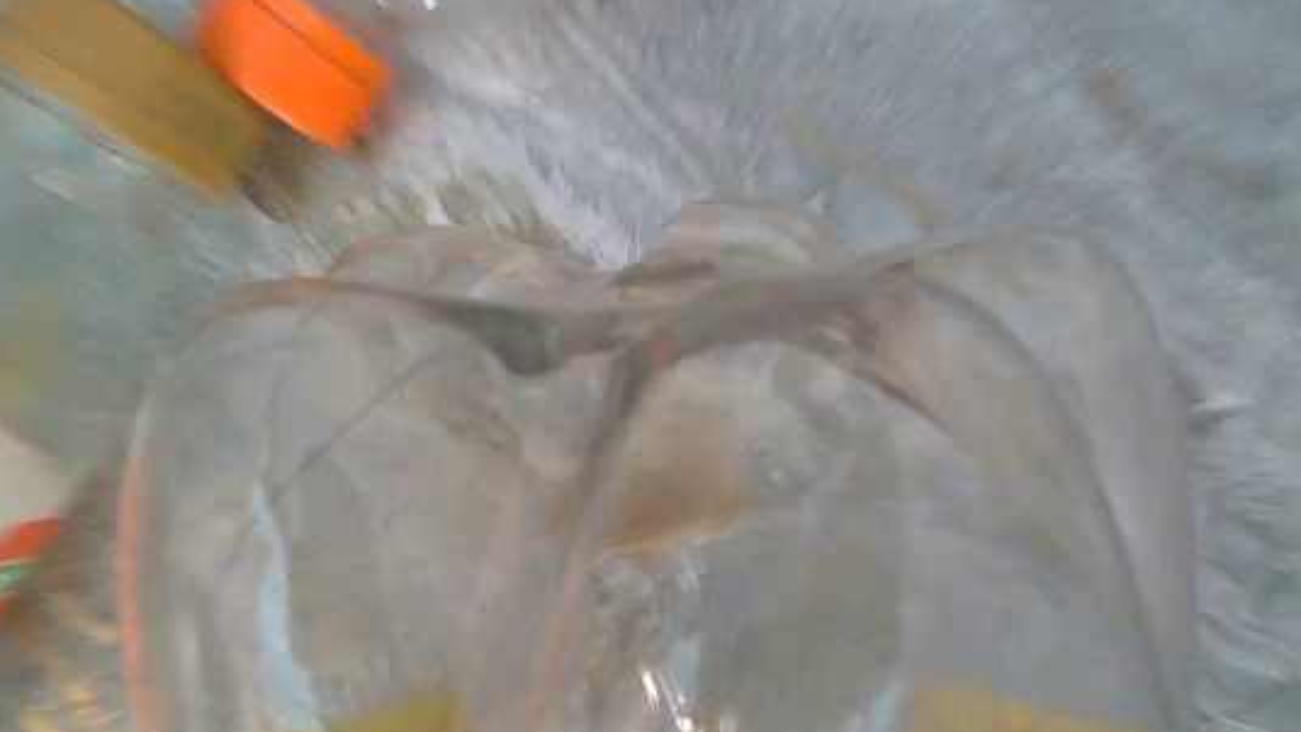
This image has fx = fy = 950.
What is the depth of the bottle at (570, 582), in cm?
20.4
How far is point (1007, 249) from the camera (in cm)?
20.6
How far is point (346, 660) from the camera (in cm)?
18.6
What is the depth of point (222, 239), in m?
0.178
